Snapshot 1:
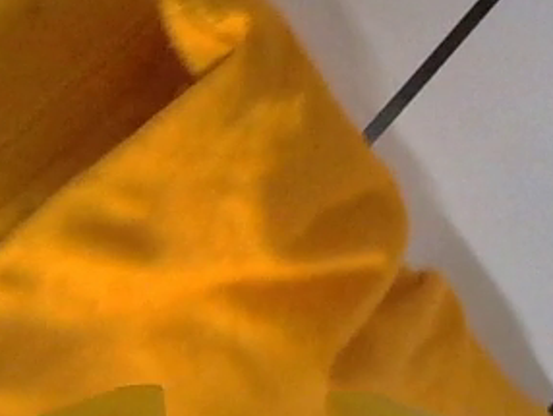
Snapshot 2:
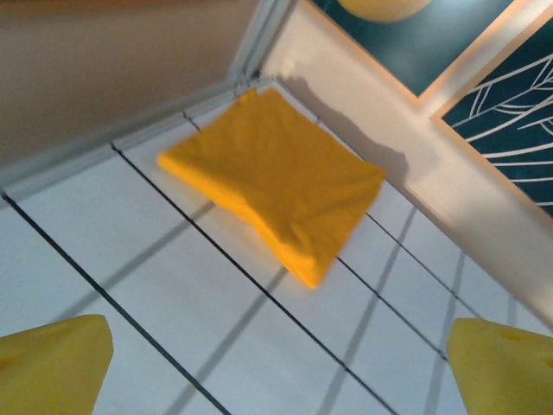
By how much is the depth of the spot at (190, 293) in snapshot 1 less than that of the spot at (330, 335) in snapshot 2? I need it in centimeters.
19.8 centimetres.
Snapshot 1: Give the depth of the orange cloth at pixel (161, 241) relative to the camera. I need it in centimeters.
12.2 centimetres.
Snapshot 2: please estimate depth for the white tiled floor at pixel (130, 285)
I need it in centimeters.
26.6 centimetres.
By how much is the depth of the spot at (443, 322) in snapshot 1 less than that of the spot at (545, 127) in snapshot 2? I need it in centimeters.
24.7 centimetres.
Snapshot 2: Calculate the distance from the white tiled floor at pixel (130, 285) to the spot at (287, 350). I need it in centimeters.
14.3 centimetres.
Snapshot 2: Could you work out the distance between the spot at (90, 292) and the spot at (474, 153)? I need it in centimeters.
48.3 centimetres.
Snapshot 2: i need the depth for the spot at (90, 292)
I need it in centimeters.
25.0 centimetres.
